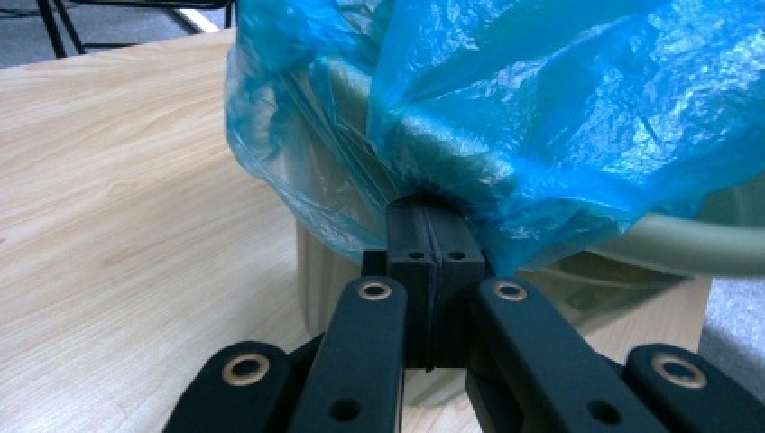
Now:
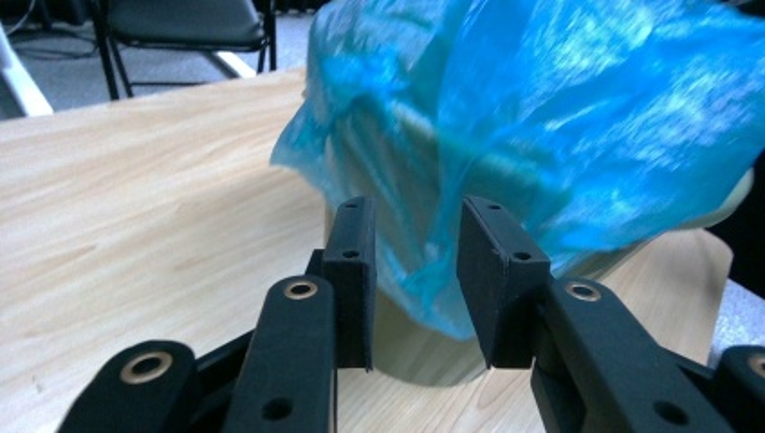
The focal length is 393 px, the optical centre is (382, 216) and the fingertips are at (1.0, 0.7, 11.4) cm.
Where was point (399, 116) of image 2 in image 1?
[333, 74]
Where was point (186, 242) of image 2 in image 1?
[119, 231]
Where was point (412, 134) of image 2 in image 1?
[345, 97]
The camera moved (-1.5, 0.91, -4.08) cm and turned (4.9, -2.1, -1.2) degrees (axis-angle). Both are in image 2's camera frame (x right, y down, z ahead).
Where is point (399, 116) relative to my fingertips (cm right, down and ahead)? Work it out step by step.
Match in image 1: (333, 74)
Lens distortion: small
Without the rotation = (333, 74) rotated by (-4.9, 2.1, 1.2) degrees = (351, 111)
Parallax in x = 351 - 399 = -48 px
Pixels from centre = 351 - 382 = -31 px
Depth = (focal length * move right - pixels from centre * move ahead) / parallax = (393 * (-1.5) - (-31) * (-4.08)) / (-48) = (-589.5 - 126.48) / (-48) = -715.98 / (-48) = 14.9 cm
Right of the camera = (x - centre x) * depth / focal length = (399 - 382) * 14.9 / 393 = 0.6 cm
Down from the camera = (y - centre y) * depth / focal length = (116 - 216) * 14.9 / 393 = -3.8 cm
Offset = (right, down, depth) - fingertips = (0.6, -3.8, 14.9) - (1.0, 0.7, 11.4) = (-0.4, -4.5, 3.5) cm
Between the fingers? no
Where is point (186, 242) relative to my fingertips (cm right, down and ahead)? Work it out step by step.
Match in image 1: (119, 231)
Lens distortion: small
Without the rotation = (119, 231) rotated by (-4.9, 2.1, 1.2) degrees = (137, 259)
Parallax in x = 137 - 186 = -49 px
Pixels from centre = 137 - 382 = -245 px
Depth = (focal length * move right - pixels from centre * move ahead) / parallax = (393 * (-1.5) - (-245) * (-4.08)) / (-49) = (-589.5 - 999.6) / (-49) = -1589.1 / (-49) = 32.4 cm
Right of the camera = (x - centre x) * depth / focal length = (186 - 382) * 32.4 / 393 = -16.2 cm
Down from the camera = (y - centre y) * depth / focal length = (242 - 216) * 32.4 / 393 = 2.1 cm
Offset = (right, down, depth) - fingertips = (-16.2, 2.1, 32.4) - (1.0, 0.7, 11.4) = (-17.2, 1.4, 21.0) cm
Between the fingers? no
